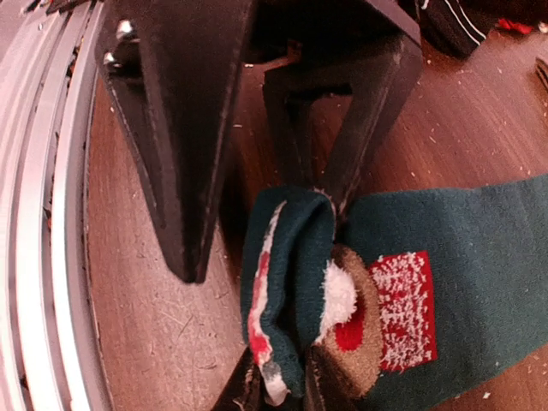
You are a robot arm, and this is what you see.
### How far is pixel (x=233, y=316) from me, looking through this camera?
Around 4.1 inches.

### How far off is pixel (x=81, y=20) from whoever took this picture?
Around 7.7 inches.

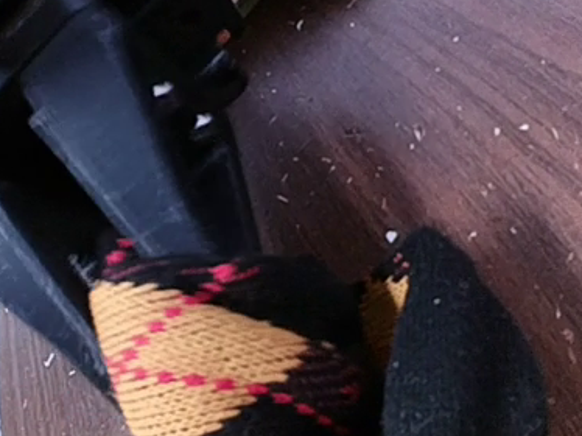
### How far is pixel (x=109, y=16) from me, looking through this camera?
Around 3.5 inches.

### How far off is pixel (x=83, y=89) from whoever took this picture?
Around 3.4 inches.

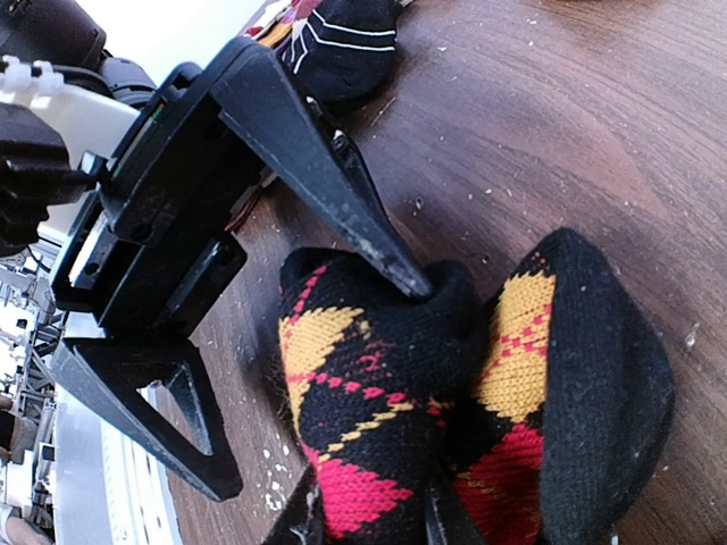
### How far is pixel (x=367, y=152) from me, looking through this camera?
Around 6.8 inches.

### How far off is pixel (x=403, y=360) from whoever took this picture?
Around 3.0 inches.

